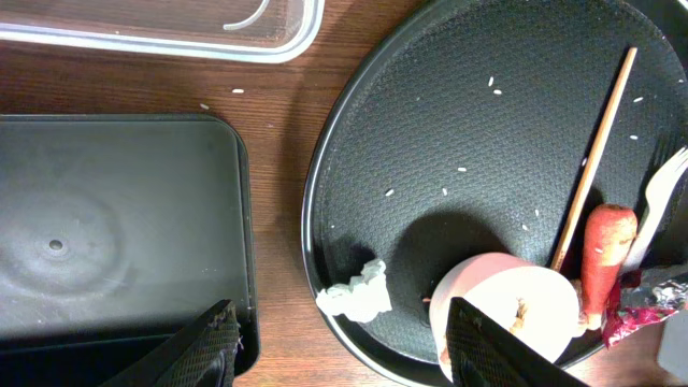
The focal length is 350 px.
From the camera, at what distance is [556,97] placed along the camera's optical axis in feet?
0.856

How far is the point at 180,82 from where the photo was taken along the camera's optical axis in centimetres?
21.8

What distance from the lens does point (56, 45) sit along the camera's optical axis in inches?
7.92

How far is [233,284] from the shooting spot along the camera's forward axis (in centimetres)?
26.8

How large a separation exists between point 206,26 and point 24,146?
0.136 m

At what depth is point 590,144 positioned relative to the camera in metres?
0.280

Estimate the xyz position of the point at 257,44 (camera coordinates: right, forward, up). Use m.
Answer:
(-0.055, 0.219, 0.094)

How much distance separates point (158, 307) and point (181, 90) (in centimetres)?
16.3

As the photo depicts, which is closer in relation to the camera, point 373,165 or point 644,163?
point 373,165

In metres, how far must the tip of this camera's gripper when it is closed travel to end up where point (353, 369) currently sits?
0.258

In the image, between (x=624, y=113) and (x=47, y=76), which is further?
(x=624, y=113)

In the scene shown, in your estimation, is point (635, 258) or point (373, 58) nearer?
point (373, 58)

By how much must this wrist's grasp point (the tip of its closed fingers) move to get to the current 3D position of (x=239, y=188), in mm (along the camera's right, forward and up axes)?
(-73, 150, 38)

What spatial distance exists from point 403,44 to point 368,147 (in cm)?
7.1

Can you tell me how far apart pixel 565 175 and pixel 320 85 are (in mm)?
213

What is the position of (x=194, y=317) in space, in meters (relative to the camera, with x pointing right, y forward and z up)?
(-0.118, 0.271, -0.096)

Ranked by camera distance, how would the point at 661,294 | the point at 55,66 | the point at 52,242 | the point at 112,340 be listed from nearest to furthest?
the point at 55,66, the point at 52,242, the point at 112,340, the point at 661,294

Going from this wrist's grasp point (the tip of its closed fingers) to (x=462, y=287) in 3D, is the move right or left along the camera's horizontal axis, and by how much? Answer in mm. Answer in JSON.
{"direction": "right", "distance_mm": 90}

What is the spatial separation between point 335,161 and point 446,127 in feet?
0.278

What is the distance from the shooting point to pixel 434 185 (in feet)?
0.880

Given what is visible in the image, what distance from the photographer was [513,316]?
11.95 inches

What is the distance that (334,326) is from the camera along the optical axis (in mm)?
274

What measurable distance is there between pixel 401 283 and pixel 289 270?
0.308ft

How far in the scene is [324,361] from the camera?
31.1 cm

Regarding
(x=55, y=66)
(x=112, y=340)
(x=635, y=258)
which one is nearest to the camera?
(x=55, y=66)

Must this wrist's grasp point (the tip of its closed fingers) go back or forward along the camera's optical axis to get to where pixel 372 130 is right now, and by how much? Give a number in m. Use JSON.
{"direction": "forward", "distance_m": 0.150}

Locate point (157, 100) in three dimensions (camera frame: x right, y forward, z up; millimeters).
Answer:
(-119, 220, 59)
